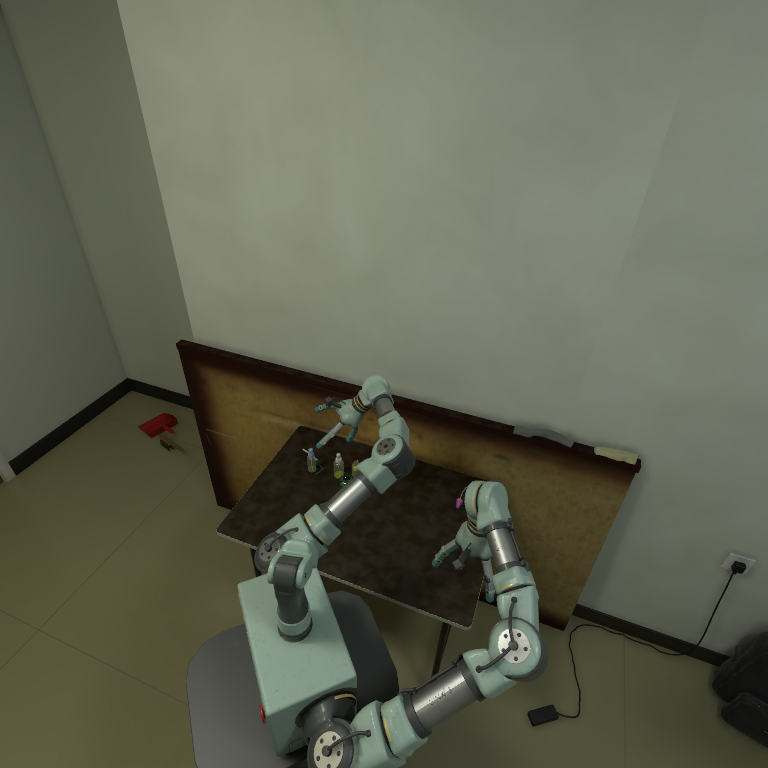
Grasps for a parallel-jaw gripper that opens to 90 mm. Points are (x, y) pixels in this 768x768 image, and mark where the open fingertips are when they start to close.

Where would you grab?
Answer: [[262, 577], [312, 583]]

